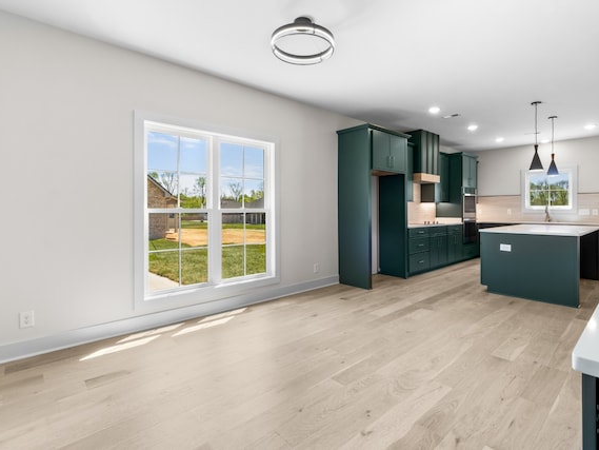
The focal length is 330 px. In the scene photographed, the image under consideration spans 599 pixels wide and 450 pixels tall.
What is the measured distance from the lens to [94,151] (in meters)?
3.03

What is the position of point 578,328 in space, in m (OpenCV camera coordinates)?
(2.72, 1.01, 3.08)

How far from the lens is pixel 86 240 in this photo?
9.85 ft

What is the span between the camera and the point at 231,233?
13.5ft

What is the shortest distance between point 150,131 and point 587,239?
658cm

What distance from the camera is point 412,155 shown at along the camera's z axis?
6132mm

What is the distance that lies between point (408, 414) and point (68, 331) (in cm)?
283

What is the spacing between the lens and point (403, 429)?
1.74 m

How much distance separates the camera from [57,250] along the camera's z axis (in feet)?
9.42

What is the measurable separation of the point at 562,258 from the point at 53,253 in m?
5.33

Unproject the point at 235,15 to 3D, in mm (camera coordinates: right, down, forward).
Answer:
(-504, -1662, 2631)

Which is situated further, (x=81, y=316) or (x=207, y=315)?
(x=207, y=315)

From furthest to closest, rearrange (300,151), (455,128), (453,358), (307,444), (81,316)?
(455,128), (300,151), (81,316), (453,358), (307,444)

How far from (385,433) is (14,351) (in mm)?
2890

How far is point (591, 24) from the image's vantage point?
2.61 meters

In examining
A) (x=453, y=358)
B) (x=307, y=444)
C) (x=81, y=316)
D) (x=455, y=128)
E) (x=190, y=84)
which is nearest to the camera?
(x=307, y=444)

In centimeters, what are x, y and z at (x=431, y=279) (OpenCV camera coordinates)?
(221, 92, 541)

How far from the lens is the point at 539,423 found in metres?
1.74

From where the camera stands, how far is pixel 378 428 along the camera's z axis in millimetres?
1759

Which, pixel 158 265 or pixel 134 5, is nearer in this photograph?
pixel 134 5

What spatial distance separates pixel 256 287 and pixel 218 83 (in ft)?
8.11

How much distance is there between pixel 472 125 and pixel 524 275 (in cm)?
292

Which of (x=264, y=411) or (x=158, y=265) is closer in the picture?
(x=264, y=411)
